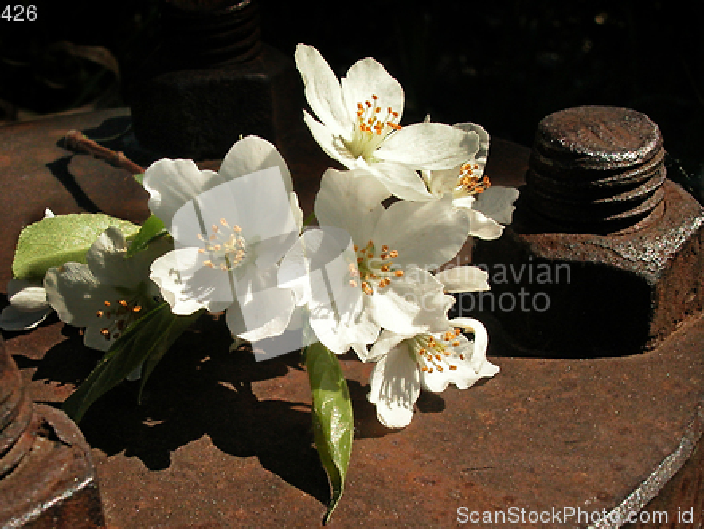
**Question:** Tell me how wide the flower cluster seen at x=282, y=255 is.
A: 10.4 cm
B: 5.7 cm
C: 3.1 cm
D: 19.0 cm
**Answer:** A: 10.4 cm

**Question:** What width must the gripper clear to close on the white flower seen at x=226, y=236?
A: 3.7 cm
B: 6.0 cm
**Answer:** A: 3.7 cm

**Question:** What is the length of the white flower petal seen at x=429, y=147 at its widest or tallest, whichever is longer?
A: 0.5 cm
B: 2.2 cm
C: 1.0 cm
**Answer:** B: 2.2 cm

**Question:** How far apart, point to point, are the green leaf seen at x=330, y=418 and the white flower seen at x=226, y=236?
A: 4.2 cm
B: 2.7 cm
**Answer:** A: 4.2 cm

